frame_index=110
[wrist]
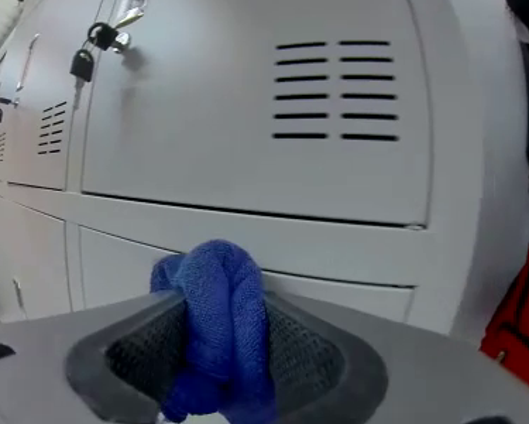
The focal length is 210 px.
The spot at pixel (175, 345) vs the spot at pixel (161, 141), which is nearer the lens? the spot at pixel (175, 345)
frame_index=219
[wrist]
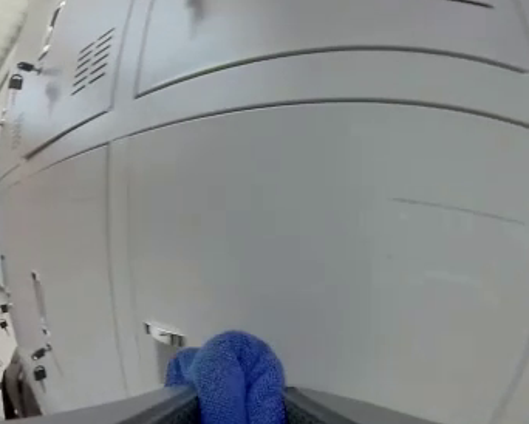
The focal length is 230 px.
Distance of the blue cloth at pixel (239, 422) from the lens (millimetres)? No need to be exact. 69 millimetres
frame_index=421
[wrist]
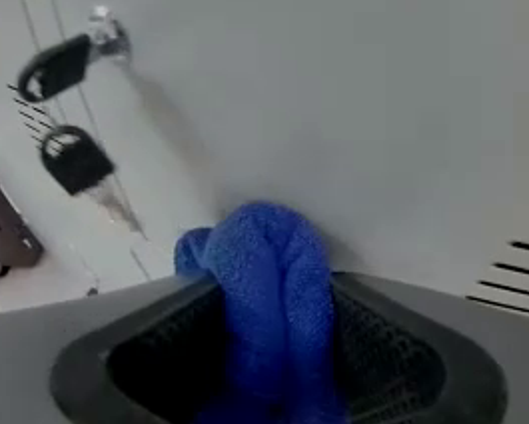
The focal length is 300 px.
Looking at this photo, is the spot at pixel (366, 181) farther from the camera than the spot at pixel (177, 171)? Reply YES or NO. NO
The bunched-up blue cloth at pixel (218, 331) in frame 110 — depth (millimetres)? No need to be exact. 92 millimetres
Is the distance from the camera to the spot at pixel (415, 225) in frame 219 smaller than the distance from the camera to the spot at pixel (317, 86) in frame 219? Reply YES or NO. YES
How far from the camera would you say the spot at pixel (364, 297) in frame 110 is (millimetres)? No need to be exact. 117 millimetres
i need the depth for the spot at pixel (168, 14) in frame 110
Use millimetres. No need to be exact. 125 millimetres
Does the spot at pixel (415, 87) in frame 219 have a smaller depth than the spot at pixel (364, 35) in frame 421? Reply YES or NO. NO
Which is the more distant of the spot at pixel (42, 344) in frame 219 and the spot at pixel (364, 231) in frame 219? the spot at pixel (42, 344) in frame 219
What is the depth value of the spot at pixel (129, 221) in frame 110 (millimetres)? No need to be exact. 147 millimetres
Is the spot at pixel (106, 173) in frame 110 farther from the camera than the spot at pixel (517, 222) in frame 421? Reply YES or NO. YES
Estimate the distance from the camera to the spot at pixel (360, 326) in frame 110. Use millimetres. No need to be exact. 75 millimetres
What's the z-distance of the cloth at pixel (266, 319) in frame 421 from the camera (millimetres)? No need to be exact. 93 millimetres
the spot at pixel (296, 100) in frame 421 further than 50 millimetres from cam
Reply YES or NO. YES
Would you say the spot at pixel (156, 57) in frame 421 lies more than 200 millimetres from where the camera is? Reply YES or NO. NO
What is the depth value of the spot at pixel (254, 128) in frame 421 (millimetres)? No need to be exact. 88 millimetres
